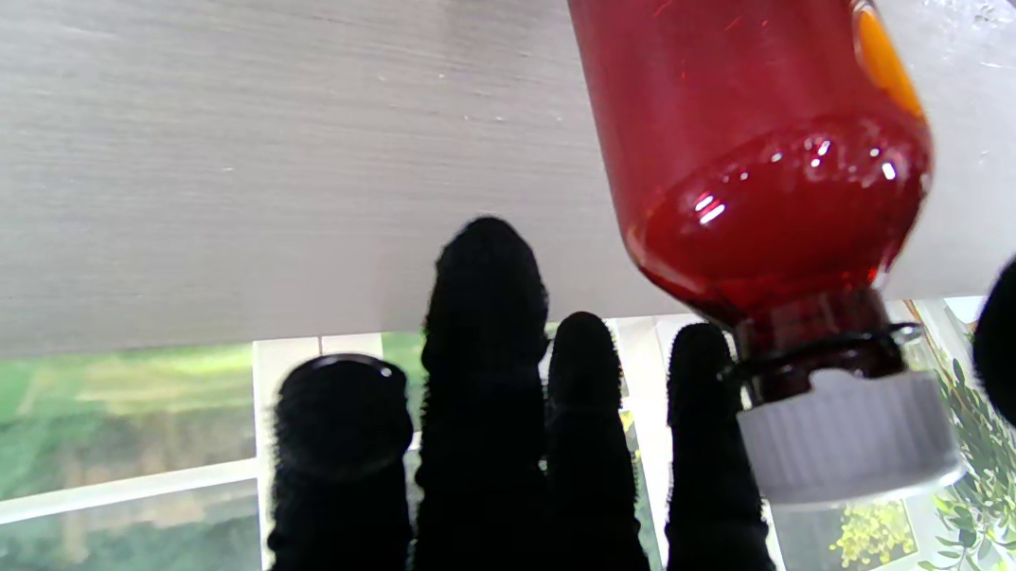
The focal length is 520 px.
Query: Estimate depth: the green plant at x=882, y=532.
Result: Close to 22.1 inches.
